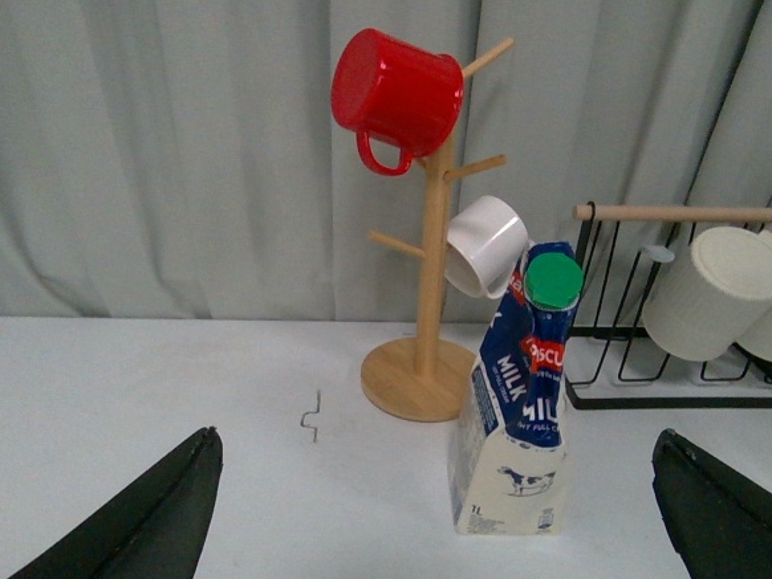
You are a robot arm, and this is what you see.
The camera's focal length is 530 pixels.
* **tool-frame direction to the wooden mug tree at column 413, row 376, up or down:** down
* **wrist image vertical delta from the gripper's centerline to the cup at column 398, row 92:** 2.8 centimetres up
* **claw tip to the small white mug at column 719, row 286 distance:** 39.5 centimetres
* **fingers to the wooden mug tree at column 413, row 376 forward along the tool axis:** 34.3 centimetres
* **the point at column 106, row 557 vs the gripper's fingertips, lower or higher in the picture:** lower
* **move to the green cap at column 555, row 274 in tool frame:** 8.7 centimetres right, 5.3 centimetres down, 18.6 centimetres forward
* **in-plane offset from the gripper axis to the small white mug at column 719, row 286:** 25.2 centimetres right, 10.8 centimetres down
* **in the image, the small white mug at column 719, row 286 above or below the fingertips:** above
